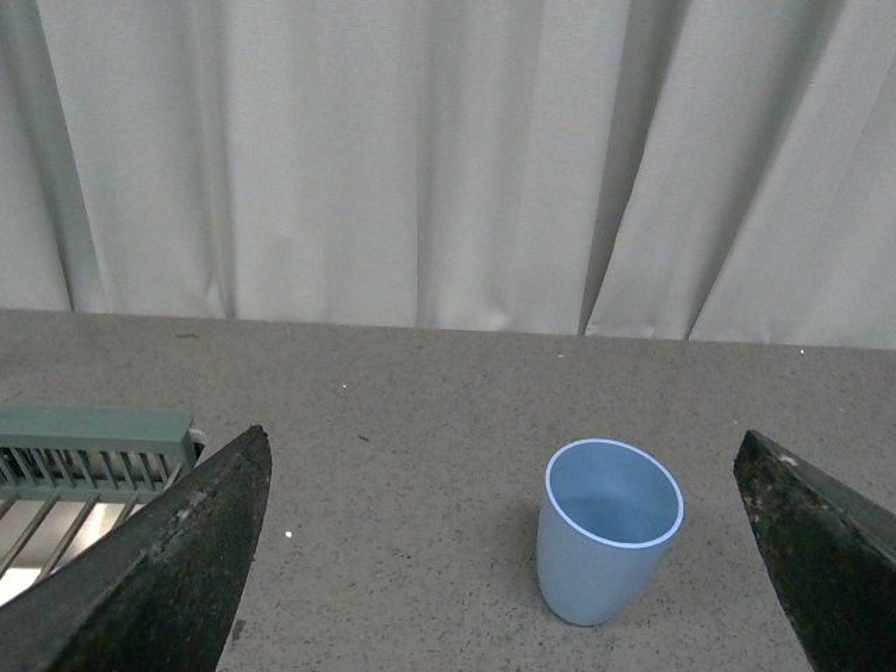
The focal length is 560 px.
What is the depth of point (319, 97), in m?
0.508
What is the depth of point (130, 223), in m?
0.576
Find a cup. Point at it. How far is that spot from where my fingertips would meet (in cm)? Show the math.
Where the fingertips would meet: pixel (504, 445), depth ≈ 10.2 cm
Cup: pixel (611, 517), depth ≈ 37.0 cm
Forward = object depth − fingertip depth = 37.0 − 10.2 = 26.8 cm
Right of the fingertips ≈ 9.8 cm
Down from the fingertips ≈ 9.6 cm
Straight-line distance = √(forward² + right² + down²) = √(26.8² + 9.8² + 9.6²) = 30.1 cm
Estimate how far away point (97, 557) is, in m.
0.066
